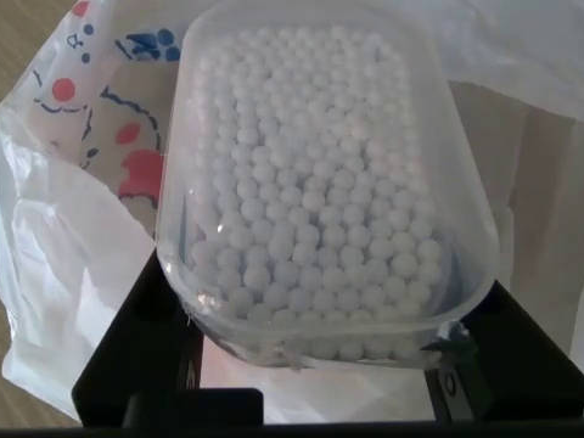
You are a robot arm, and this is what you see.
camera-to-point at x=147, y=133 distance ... 232 mm
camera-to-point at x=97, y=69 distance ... 198 mm
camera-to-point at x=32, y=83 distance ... 181 mm
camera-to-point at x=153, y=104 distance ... 231 mm
